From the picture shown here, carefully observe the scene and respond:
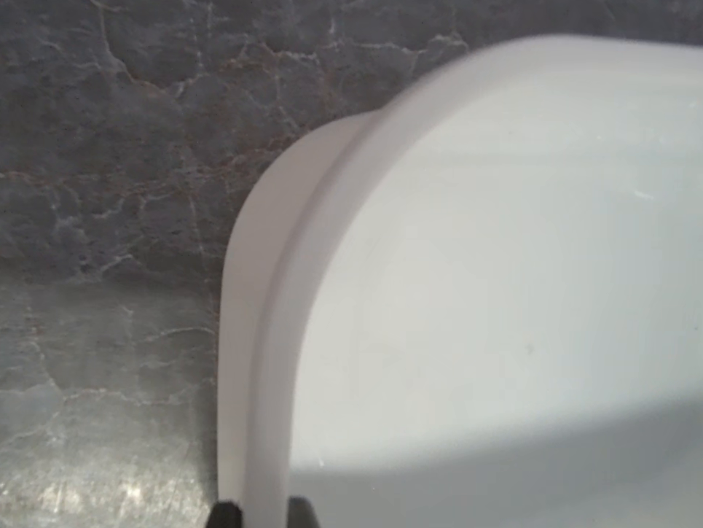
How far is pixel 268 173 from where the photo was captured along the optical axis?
0.131 meters

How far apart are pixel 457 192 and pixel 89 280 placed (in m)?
0.111

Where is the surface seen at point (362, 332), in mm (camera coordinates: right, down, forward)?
(2, 19, 155)

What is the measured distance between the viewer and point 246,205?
130mm

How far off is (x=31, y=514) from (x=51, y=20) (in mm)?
119

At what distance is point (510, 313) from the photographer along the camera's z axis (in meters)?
0.182

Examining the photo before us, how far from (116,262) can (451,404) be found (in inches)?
4.71

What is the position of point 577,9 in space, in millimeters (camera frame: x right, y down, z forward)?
(68, -75, 171)

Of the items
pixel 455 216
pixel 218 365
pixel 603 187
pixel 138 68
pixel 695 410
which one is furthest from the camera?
pixel 695 410

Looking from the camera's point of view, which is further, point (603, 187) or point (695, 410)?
point (695, 410)

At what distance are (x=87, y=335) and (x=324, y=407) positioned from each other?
0.241 feet

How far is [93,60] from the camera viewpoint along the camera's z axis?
0.341 feet

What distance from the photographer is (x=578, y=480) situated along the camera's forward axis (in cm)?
21.5

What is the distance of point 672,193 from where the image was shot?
20.6 cm

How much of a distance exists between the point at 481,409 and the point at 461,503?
0.034 metres

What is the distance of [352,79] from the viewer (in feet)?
0.453

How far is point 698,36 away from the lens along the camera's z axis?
0.658ft

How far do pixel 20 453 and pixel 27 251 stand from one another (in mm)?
51

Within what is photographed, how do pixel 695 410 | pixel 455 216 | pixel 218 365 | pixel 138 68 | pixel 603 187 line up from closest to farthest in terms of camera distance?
pixel 138 68 → pixel 218 365 → pixel 455 216 → pixel 603 187 → pixel 695 410

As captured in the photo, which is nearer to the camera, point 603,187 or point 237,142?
point 237,142

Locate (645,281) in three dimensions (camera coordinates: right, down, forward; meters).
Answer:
(0.105, 0.005, 0.210)

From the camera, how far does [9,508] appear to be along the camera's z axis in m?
0.116
